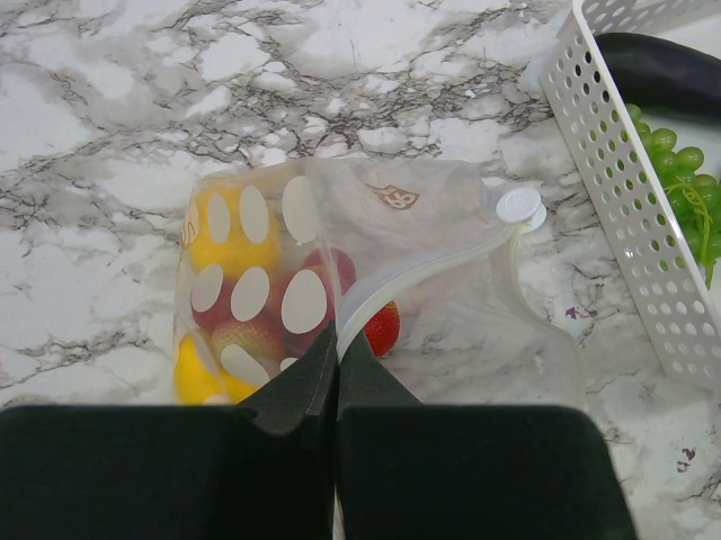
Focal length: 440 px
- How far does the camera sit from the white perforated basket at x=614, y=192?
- Somewhere near 31.7 centimetres.
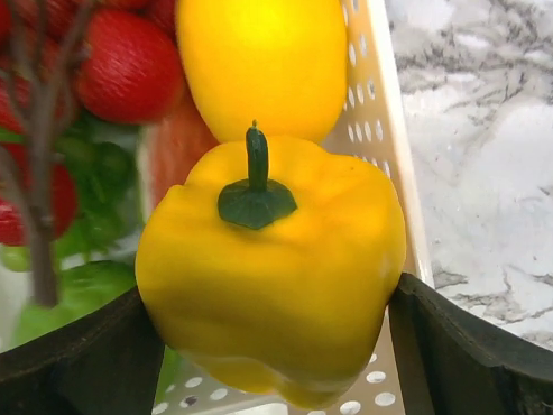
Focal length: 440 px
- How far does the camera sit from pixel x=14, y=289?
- Somewhere near 23.9 centimetres.
